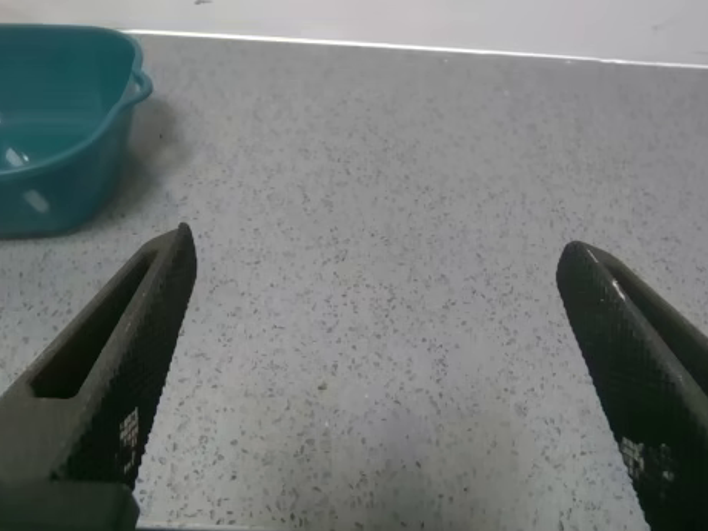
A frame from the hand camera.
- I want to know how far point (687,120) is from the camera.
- 52.7cm
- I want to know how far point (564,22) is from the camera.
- 57.8cm
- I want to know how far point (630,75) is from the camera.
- 58.8cm
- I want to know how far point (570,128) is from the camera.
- 50.3cm
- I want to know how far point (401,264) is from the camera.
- 36.2cm
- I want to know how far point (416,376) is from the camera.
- 29.8cm
